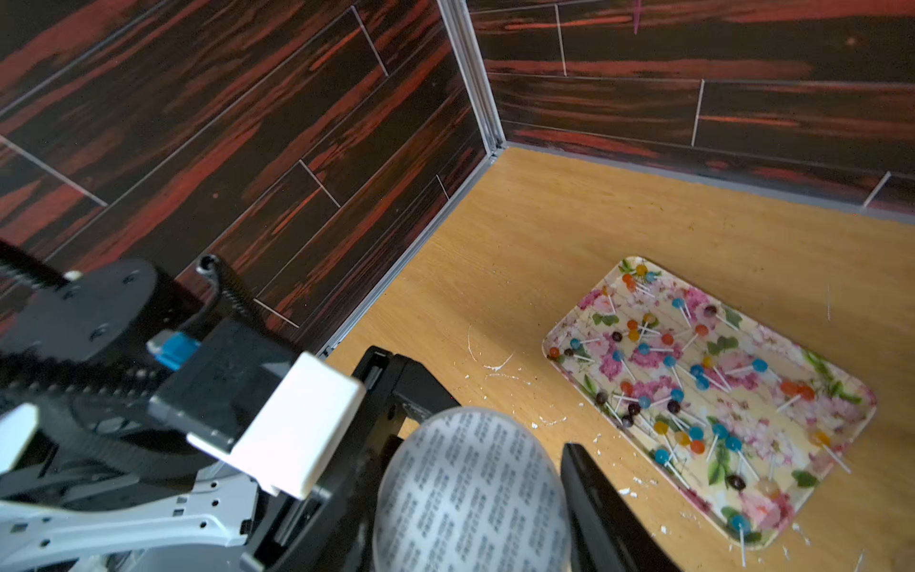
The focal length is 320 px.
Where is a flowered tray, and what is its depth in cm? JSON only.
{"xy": [764, 491], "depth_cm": 32.8}
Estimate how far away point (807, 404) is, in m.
0.352
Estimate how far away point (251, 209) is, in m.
0.541
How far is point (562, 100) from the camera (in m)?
0.651
